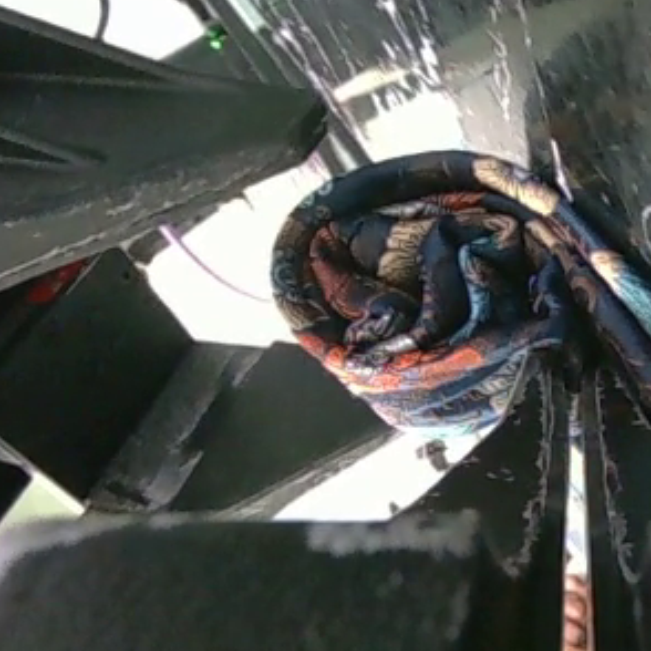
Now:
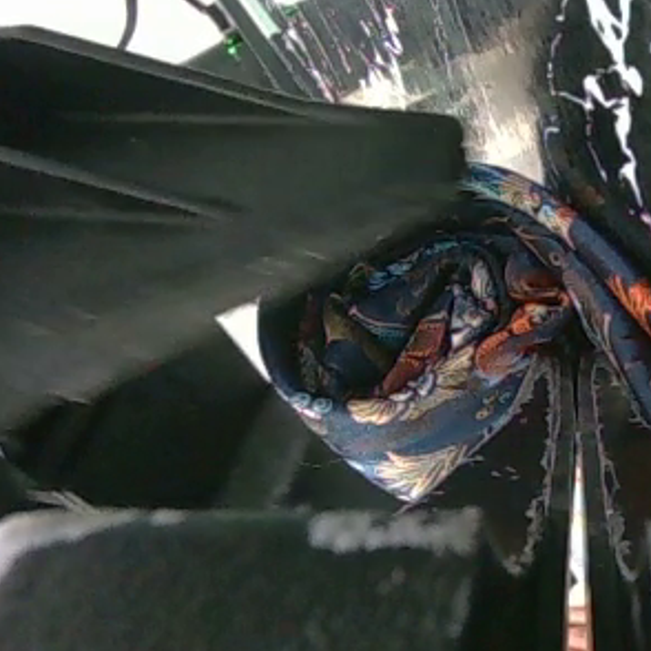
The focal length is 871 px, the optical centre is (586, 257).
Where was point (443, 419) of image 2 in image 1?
hidden
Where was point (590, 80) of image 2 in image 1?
out of view
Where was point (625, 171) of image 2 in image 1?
out of view
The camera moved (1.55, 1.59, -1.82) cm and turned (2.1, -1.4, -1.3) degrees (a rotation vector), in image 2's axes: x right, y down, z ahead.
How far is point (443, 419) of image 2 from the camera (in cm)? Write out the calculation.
In image 1: hidden, so can't triangulate
Estimated depth ~ 13.5 cm
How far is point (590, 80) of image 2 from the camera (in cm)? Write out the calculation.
In image 1: out of view, so can't triangulate
Estimated depth ~ 9.6 cm
